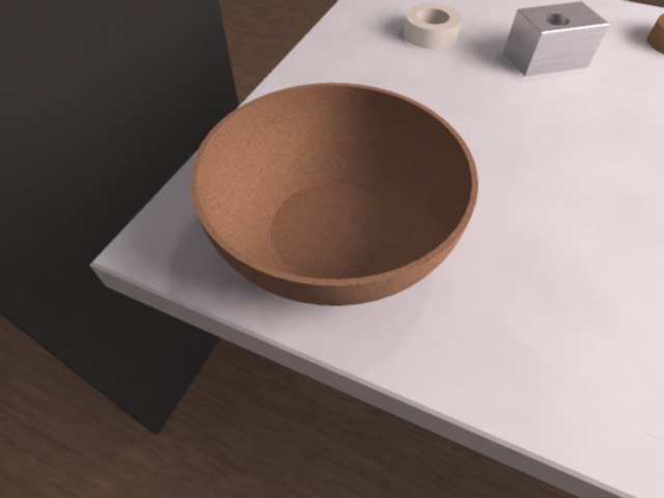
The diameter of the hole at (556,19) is 2.2 centimetres.
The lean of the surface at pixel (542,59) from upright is 0 deg.
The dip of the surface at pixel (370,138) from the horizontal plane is 57 deg.
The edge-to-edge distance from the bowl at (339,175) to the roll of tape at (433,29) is 17.5 centimetres.
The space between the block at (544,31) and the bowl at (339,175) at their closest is 17.8 centimetres.
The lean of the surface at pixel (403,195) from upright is 53 deg.
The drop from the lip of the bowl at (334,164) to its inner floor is 5.7 centimetres.
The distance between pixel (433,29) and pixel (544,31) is 9.9 centimetres.
